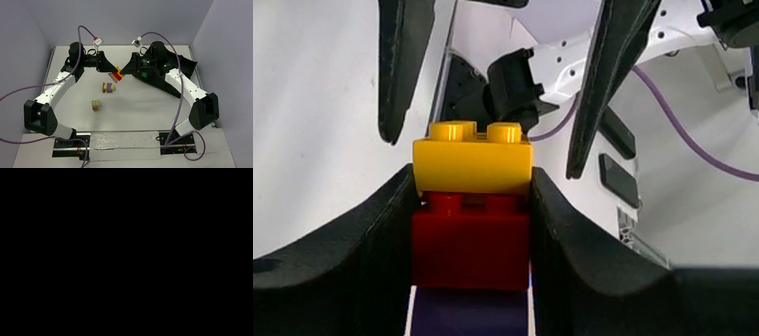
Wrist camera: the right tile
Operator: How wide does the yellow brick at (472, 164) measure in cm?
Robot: 3.2 cm
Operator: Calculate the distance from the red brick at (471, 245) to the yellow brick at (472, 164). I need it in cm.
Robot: 2.1 cm
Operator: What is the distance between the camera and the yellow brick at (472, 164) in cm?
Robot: 13.0 cm
